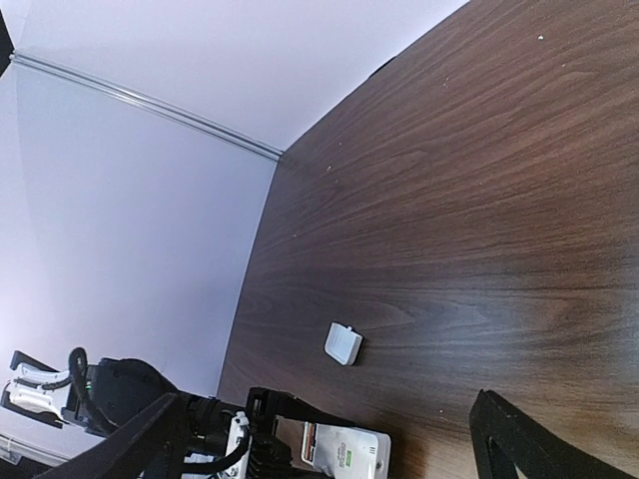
Depth estimate for point x=562, y=64, please.
(A) 106mm
(B) 221mm
B
Give an estimate of the distance between point x=162, y=306 and point x=162, y=182.
(A) 332mm
(B) 547mm
A
In this picture, how far from the camera is point x=162, y=306?
(A) 1808mm
(B) 1197mm
(C) 792mm
(D) 524mm
C
Along the viewing direction, how far away is point x=162, y=182?
(A) 1536mm
(B) 839mm
(C) 458mm
(D) 2812mm
B
distance camera point x=417, y=189
(A) 360mm
(B) 166mm
A
